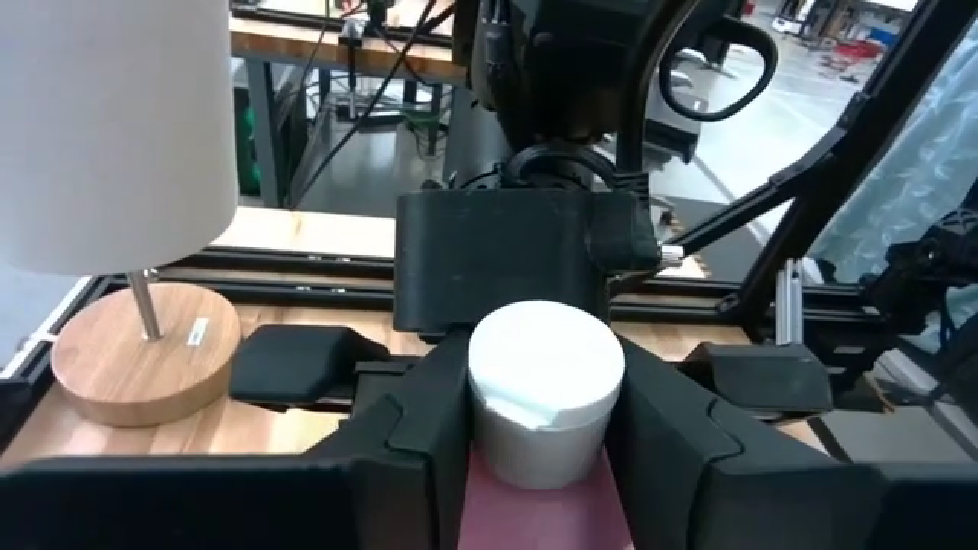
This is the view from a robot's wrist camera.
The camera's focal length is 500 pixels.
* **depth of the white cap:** 0.082 m
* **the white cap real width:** 0.027 m
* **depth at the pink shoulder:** 0.090 m
